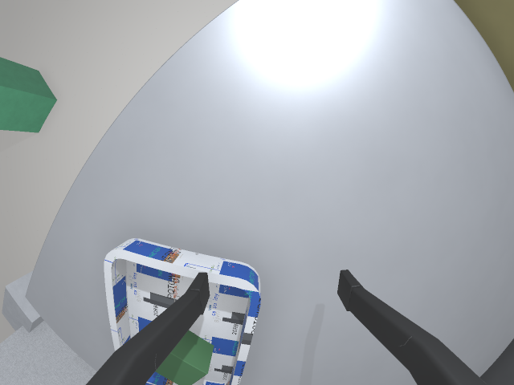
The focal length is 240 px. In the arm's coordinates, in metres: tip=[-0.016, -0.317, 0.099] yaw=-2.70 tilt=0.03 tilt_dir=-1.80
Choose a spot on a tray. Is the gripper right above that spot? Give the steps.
Tray: at (161, 289)
Spot straight below the gripper: (272, 267)
Gap right in the image ≈ -0.102 m
Gap up in the image ≈ -0.025 m
Image right, in the arm's axes = (cos(yaw), sin(yaw)) = (cos(-2.70), sin(-2.70)) = (-0.904, -0.427)
Image up, in the arm's axes = (-sin(yaw), cos(yaw)) = (0.427, -0.904)
Move = gap right × image right + gap up × image up = -0.102 × (-0.904, -0.427) + (-0.025) × (0.427, -0.904) = (0.082, 0.066) m
New position = tip + move = (-0.016, -0.317) + (0.082, 0.066) = (0.066, -0.251) m
Length of the move = √(0.082² + 0.066²) = 0.105 m
Lined up (within 0.02 m)? 0.105 ≥ 0.02, so no
